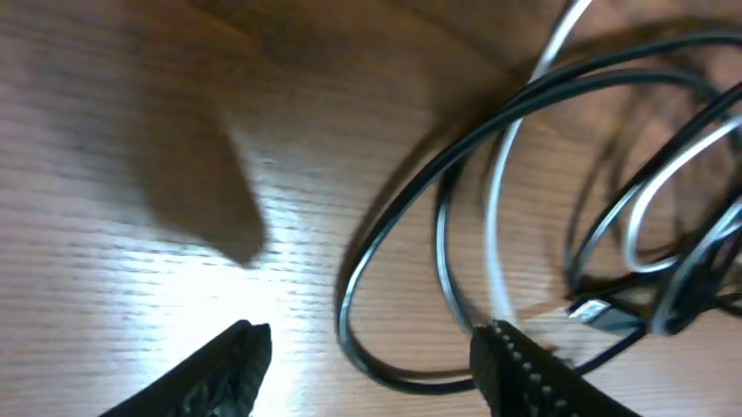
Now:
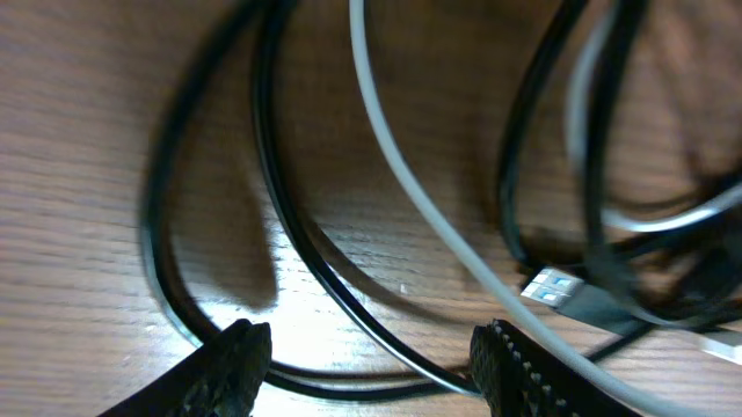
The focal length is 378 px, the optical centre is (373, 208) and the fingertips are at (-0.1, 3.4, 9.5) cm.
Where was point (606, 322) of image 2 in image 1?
[614, 329]
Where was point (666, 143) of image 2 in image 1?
[666, 214]
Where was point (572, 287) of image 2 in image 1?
[602, 309]
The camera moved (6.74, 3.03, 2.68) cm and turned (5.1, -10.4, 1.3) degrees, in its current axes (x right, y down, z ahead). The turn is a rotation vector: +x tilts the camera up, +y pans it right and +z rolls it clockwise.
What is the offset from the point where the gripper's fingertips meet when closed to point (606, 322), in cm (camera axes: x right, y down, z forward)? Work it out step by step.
Match in image 1: (614, 329)
Lens distortion: small
With the camera's turn undone = (614, 329) rotated by (-5.1, 10.4, -1.3) degrees = (740, 382)
Shift in x = 740 - 606 = 134 px
Pixels from centre = 740 - 373 = 367 px
Depth = (focal length * move right - pixels from centre * move ahead) / shift = (378 * 6.74 - 367 * 2.68) / 134 = (2547.72 - 983.56) / 134 = 1564.16 / 134 = 11.7 cm
Right of the camera = (x - centre x) * depth / focal length = (606 - 373) * 11.7 / 378 = 7.2 cm
Down from the camera = (y - centre y) * depth / focal length = (322 - 208) * 11.7 / 378 = 3.5 cm
Offset = (right, down, depth) - fingertips = (7.2, 3.5, 11.7) - (-0.1, 3.4, 9.5) = (7.3, 0.1, 2.2) cm
Is that point where the fingertips would close? no
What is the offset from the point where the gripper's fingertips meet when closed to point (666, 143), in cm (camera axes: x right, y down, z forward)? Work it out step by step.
Match in image 1: (666, 214)
Lens distortion: small
With the camera's turn undone = (666, 214) rotated by (-5.1, 10.4, -1.3) degrees = (798, 243)
Shift in x = 798 - 666 = 132 px
Pixels from centre = 798 - 373 = 425 px
Depth = (focal length * move right - pixels from centre * move ahead) / shift = (378 * 6.74 - 425 * 2.68) / 132 = (2547.72 - 1139) / 132 = 1408.72 / 132 = 10.7 cm
Right of the camera = (x - centre x) * depth / focal length = (666 - 373) * 10.7 / 378 = 8.3 cm
Down from the camera = (y - centre y) * depth / focal length = (143 - 208) * 10.7 / 378 = -1.8 cm
Offset = (right, down, depth) - fingertips = (8.3, -1.8, 10.7) - (-0.1, 3.4, 9.5) = (8.4, -5.2, 1.2) cm
Is that point where the fingertips would close? no
